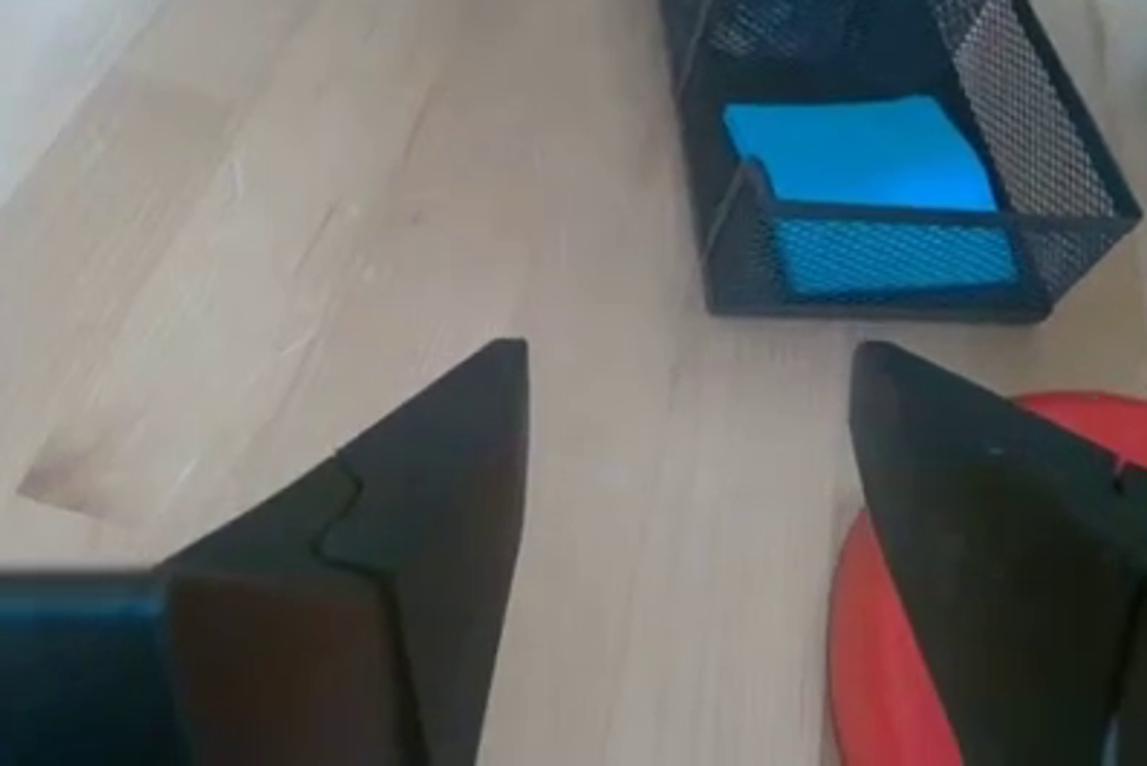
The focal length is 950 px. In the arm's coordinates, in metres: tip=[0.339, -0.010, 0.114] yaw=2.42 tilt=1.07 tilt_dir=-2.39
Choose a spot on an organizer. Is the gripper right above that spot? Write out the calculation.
Organizer: at (1073, 241)
Going straight down, the gripper lands at: (528, 701)
Offset right in the image ~ 0.141 m
Offset up in the image ~ 0.112 m
Image right, in the arm's axes = (cos(yaw), sin(yaw)) = (cos(2.42), sin(2.42)) = (-0.751, 0.661)
Image up, in the arm's axes = (-sin(yaw), cos(yaw)) = (-0.661, -0.751)
Move = offset right * image right + offset up * image up = 0.141 * (-0.751, 0.661) + 0.112 * (-0.661, -0.751) = (-0.180, 0.009) m
Goal = tip + move = (0.339, -0.010) + (-0.180, 0.009) = (0.159, -0.001) m
Length of the move = sqrt((-0.180)**2 + 0.009**2) = 0.180 m
Lined up (within 0.02 m)? 0.180 >= 0.02, so no
